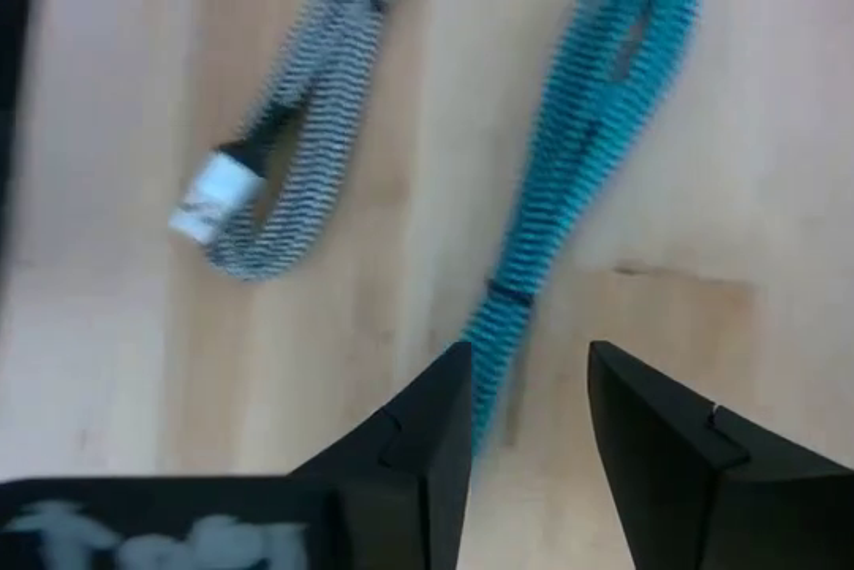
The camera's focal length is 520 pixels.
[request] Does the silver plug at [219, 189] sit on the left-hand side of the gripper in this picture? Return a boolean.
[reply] True
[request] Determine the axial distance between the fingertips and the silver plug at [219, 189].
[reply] 0.033 meters.
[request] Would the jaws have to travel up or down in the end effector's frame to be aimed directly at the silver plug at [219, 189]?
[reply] Up.
